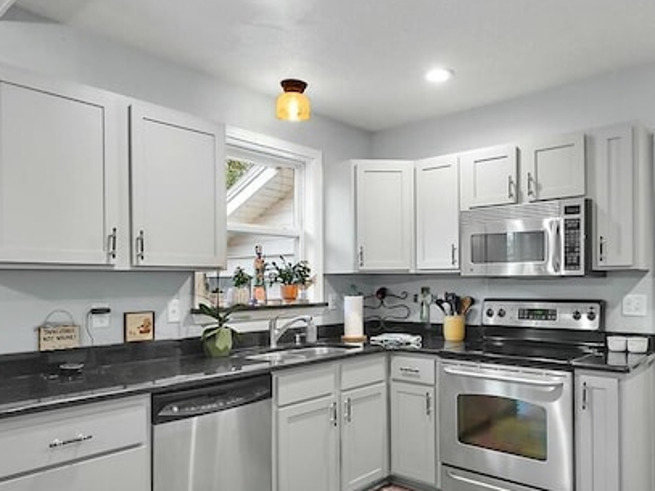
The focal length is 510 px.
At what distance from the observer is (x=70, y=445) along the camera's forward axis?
1.89m

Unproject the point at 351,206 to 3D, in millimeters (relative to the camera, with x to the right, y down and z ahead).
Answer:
(187, -273, 3782)

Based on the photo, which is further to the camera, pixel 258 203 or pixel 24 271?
pixel 258 203

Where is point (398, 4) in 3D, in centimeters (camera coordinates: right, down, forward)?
(33, -108, 238)

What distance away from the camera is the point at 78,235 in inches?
91.8

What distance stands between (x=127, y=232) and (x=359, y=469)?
1.87 m

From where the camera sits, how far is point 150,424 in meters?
2.12

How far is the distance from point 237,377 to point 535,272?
5.82 ft

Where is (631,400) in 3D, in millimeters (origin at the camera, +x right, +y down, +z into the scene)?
(1524, 773, 2413)

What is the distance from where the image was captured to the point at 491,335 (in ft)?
11.5

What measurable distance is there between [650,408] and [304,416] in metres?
1.96

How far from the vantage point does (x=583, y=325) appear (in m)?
3.05

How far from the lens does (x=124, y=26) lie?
2.67m

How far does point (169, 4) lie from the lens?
2.45m

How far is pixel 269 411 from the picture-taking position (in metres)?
2.56

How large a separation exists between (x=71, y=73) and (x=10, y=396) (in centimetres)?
157

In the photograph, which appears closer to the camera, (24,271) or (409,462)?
(24,271)

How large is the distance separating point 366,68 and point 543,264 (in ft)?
5.08

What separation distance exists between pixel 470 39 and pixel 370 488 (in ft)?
8.78

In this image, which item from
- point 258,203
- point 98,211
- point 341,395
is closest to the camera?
point 98,211

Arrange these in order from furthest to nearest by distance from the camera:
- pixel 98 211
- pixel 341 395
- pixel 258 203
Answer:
pixel 258 203 → pixel 341 395 → pixel 98 211

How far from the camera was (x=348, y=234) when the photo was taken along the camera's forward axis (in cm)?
378

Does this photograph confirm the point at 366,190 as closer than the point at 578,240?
No
